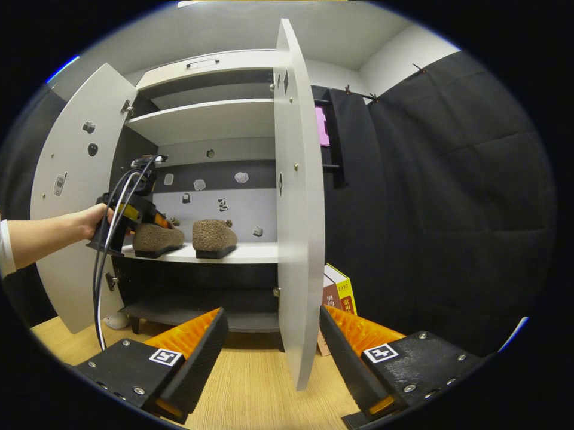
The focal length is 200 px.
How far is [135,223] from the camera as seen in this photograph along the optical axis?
0.33 meters

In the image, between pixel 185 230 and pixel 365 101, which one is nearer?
pixel 185 230

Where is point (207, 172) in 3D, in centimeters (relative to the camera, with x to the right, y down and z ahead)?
(-31.4, -19.6, 69.5)

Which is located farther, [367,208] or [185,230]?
[367,208]

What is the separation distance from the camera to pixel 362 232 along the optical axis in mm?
901

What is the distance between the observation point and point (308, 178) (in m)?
0.16

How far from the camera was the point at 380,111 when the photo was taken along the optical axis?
930 mm

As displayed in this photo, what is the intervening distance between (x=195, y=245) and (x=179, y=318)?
0.24 metres

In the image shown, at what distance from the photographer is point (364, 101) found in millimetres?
985

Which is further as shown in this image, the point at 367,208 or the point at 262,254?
the point at 367,208

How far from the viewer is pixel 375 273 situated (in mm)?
897

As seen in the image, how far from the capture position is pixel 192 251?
0.45 meters

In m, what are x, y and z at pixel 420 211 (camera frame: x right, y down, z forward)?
(0.650, -0.022, 0.760)

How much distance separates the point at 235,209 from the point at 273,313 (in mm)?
453

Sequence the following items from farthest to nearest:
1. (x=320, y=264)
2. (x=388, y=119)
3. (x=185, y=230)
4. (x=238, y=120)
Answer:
(x=388, y=119) > (x=185, y=230) > (x=238, y=120) > (x=320, y=264)

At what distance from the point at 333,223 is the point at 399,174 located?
48.6 cm

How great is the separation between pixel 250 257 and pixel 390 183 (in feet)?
2.98

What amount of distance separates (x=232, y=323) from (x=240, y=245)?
12.64 inches

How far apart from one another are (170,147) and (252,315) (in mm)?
790

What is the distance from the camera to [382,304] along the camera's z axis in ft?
2.95

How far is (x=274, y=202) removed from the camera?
73.6 centimetres

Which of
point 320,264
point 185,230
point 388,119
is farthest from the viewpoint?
point 388,119

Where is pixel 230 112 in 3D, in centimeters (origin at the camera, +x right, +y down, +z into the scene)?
(-16.3, -35.4, 48.2)
